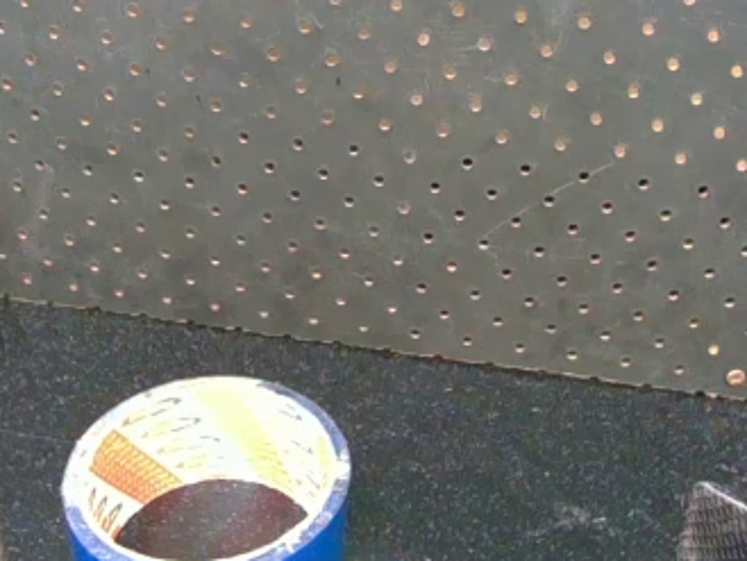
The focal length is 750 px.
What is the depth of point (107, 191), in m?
0.364
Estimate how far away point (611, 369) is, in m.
0.358
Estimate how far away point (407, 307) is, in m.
0.361
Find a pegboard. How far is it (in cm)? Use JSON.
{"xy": [611, 119], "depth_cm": 30.5}
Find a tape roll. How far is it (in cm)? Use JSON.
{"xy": [207, 464], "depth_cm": 28.5}
